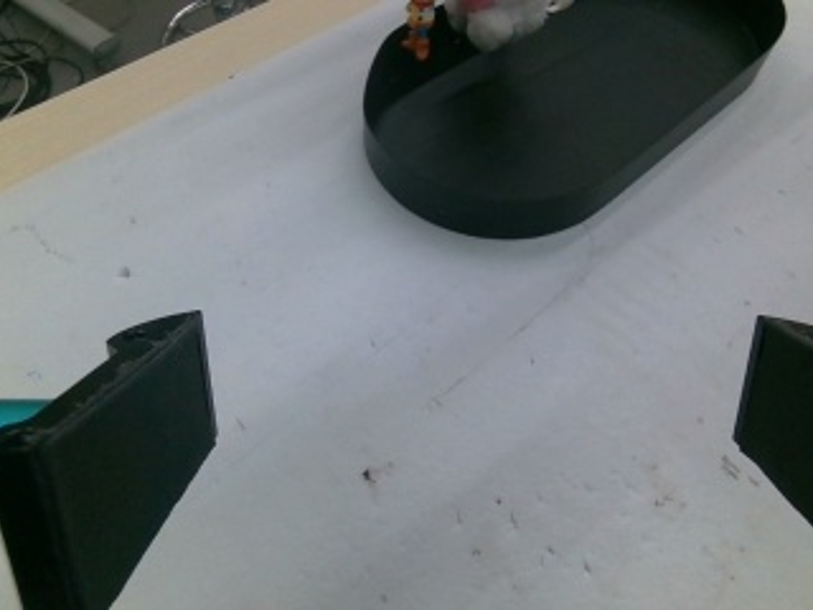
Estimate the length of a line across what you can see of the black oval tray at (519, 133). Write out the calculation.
Physical size ≈ 20.0 cm
Edge pixels: (367, 129), (717, 109)
Apparent size = √((717 - 367)² + (129 - 109)²) = 351 px
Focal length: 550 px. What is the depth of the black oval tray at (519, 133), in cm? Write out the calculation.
Distance from the camera = focal length × physical size / apparent size = 550 × 20.0 / 351 = 31.3 cm
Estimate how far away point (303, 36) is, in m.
0.39
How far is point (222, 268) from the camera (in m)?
0.27
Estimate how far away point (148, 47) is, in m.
1.37
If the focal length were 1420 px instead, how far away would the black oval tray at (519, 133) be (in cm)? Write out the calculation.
Distance from the camera = focal length × physical size / apparent size = 1420 × 20.0 / 351 = 80.9 cm
